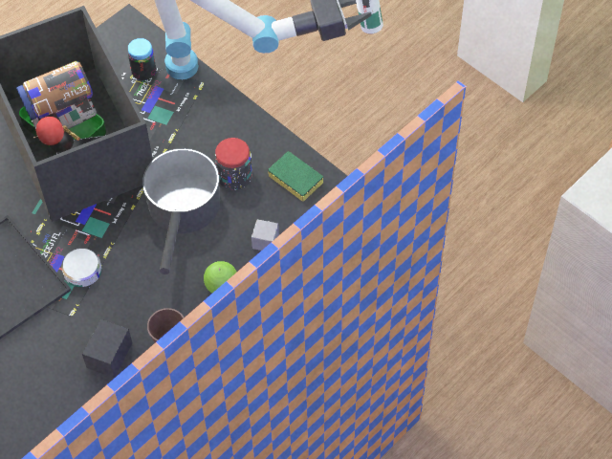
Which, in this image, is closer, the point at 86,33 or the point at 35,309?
the point at 35,309

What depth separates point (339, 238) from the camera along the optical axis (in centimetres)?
259.8

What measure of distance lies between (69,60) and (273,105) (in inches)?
49.54

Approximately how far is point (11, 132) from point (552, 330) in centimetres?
158.1

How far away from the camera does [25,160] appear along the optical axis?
3.159 meters

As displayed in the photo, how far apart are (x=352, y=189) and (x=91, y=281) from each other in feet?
2.621

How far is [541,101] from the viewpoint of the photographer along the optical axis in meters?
4.472

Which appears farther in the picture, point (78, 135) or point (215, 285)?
point (78, 135)

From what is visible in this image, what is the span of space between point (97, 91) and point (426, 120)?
1.073 m

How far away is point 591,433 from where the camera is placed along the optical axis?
12.640 feet

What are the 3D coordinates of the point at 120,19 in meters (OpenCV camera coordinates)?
(-0.468, -0.528, 3.460)

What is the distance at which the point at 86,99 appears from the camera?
3.167 m

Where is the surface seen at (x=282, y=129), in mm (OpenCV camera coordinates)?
(-56, -238, 3272)

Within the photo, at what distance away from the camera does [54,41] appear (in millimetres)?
3234

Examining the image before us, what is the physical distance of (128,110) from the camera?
3.120 meters

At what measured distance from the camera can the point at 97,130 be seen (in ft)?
10.575

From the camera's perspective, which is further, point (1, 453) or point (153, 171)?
point (153, 171)

